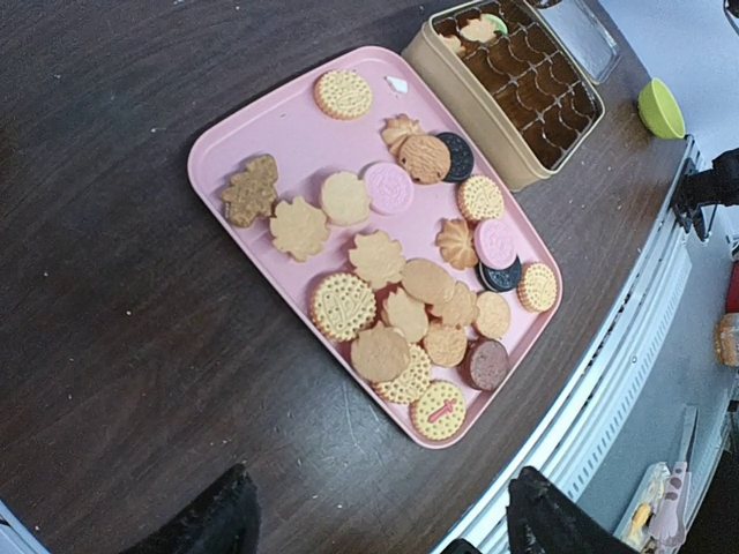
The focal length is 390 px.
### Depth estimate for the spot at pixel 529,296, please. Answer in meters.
~0.340 m

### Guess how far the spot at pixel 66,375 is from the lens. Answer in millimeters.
~201 mm

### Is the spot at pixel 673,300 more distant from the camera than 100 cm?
no

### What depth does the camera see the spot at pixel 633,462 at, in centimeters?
~41.3 cm

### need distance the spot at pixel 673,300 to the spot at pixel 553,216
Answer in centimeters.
~30.4 cm

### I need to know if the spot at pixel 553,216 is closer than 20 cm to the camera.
no

